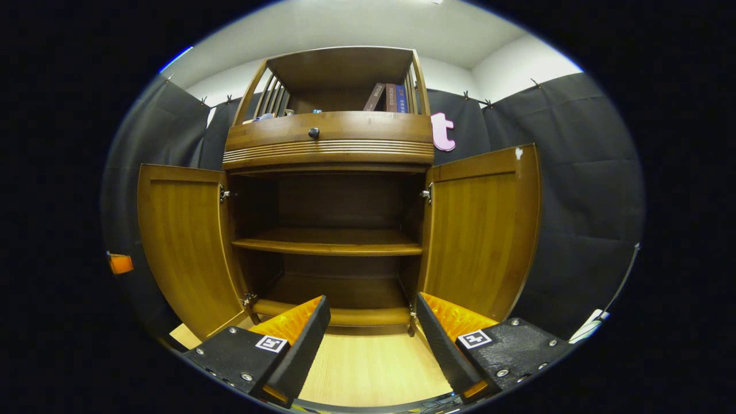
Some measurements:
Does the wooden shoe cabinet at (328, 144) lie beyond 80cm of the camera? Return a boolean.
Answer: False
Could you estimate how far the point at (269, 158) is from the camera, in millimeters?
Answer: 400mm
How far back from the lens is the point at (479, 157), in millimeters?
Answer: 247mm
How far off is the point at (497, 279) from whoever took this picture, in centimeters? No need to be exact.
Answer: 20cm
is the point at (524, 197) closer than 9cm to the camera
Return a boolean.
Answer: False
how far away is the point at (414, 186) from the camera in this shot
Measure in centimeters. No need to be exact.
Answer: 59cm
